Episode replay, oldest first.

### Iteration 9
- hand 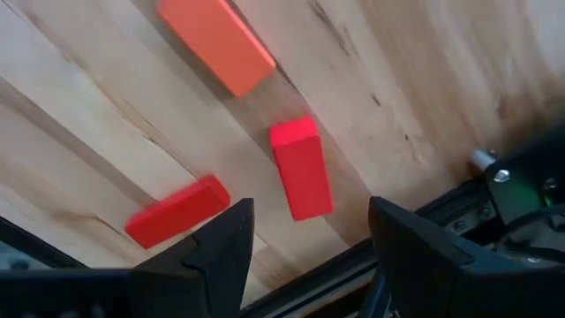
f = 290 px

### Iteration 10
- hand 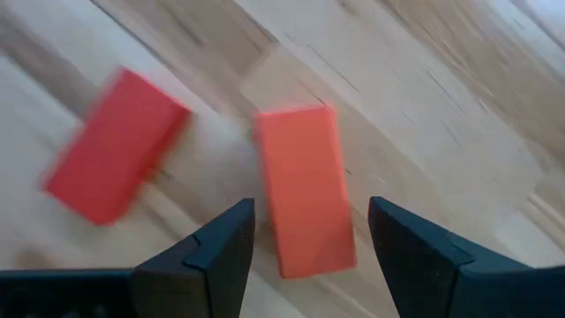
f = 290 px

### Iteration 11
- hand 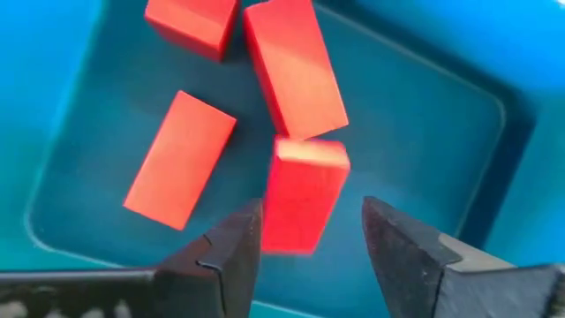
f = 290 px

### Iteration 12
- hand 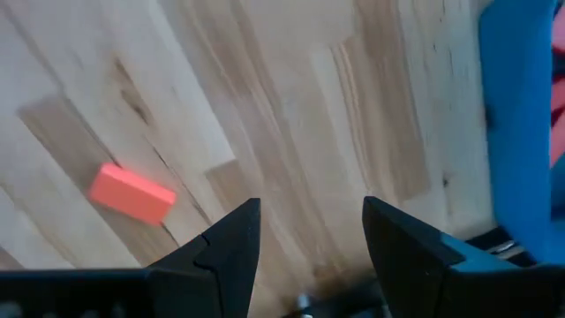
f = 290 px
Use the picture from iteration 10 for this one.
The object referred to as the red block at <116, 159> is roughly 6.1 cm long.

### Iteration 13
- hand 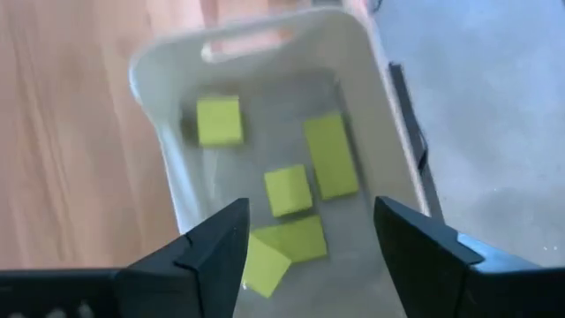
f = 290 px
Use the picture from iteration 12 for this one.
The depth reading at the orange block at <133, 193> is 23.2 cm.
